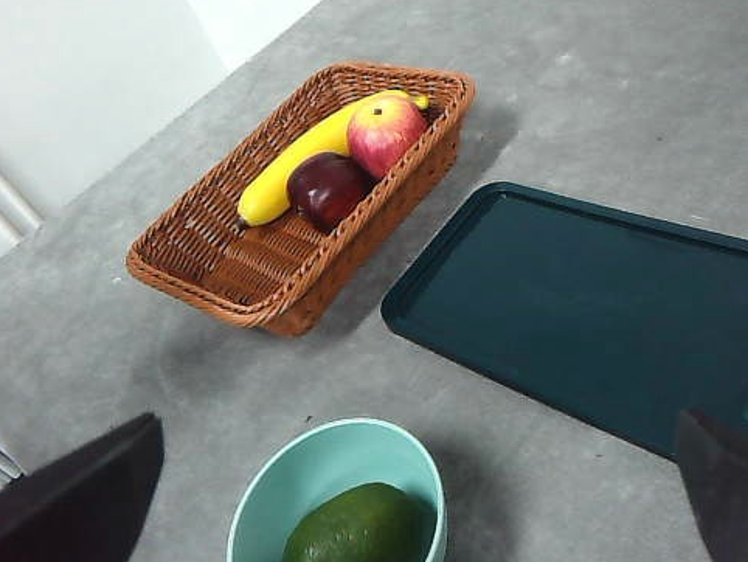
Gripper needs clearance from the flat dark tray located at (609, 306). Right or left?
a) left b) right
a) left
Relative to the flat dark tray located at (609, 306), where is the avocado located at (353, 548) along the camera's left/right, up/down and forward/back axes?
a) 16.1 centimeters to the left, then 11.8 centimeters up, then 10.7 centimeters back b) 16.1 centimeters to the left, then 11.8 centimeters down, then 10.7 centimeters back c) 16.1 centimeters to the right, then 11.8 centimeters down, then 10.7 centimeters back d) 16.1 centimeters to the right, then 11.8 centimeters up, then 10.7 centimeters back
b) 16.1 centimeters to the left, then 11.8 centimeters down, then 10.7 centimeters back
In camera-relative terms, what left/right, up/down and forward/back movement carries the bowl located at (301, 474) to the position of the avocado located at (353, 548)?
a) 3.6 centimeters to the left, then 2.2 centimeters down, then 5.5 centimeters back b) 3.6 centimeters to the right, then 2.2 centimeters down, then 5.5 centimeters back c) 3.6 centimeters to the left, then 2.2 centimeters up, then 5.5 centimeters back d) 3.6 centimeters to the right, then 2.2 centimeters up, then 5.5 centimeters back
b) 3.6 centimeters to the right, then 2.2 centimeters down, then 5.5 centimeters back
